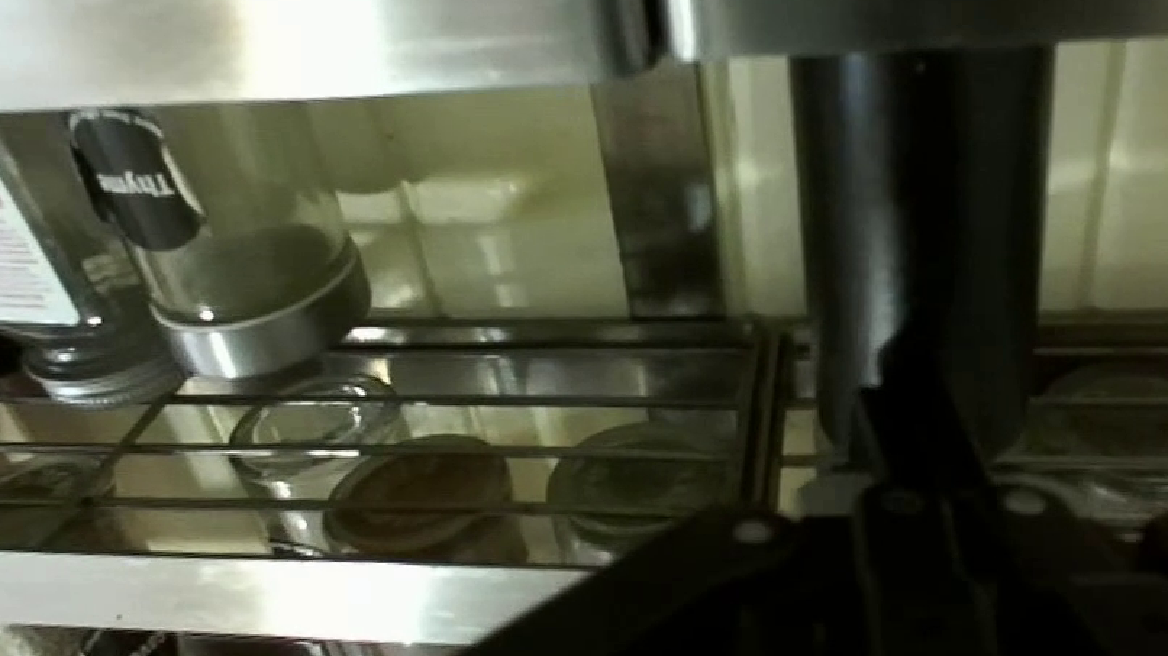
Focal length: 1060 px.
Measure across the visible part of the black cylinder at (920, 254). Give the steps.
Real size ≈ 3.6 cm
Edge pixels: (806, 259), (1041, 249)
Size in pixels = √((1041 - 806)² + (259 - 249)²) = 235 px
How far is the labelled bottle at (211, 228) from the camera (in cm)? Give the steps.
Real size ≈ 4.1 cm
Edge pixels: (134, 258), (327, 184)
Size in pixels = √((327 - 134)² + (258 - 184)²) = 207 px
Depth = focal length × real size / size in pixels = 1060 × 4.1 / 207 = 21.0 cm
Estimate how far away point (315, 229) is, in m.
0.232
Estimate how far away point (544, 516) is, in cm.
22.2
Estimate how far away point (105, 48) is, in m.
0.151
